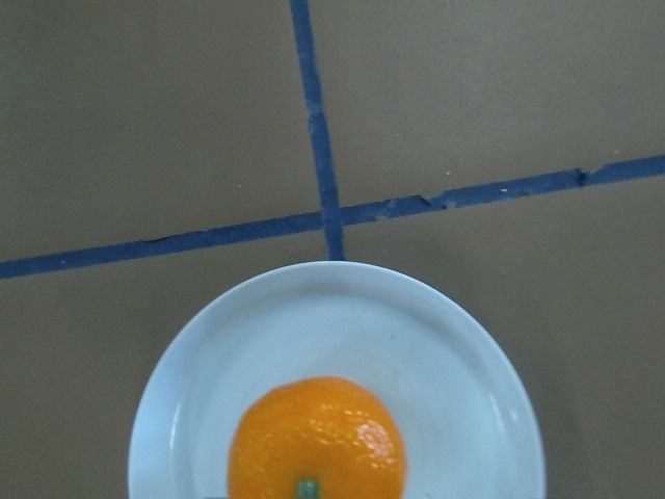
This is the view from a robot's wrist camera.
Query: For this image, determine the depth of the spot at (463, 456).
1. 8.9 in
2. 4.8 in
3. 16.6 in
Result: 1. 8.9 in
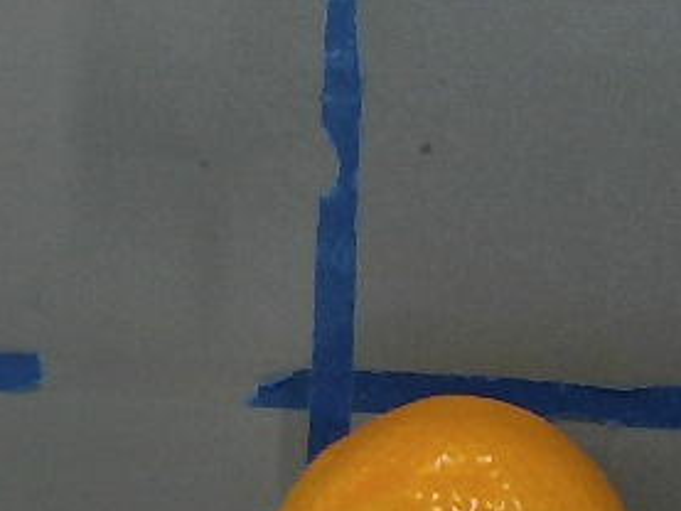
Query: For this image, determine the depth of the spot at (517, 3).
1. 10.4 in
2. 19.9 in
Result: 1. 10.4 in
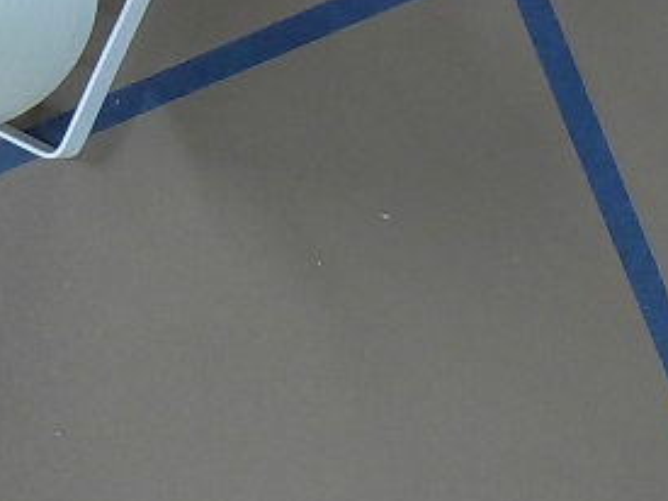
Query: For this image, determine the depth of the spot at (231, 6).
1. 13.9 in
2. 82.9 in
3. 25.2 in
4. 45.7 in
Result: 1. 13.9 in
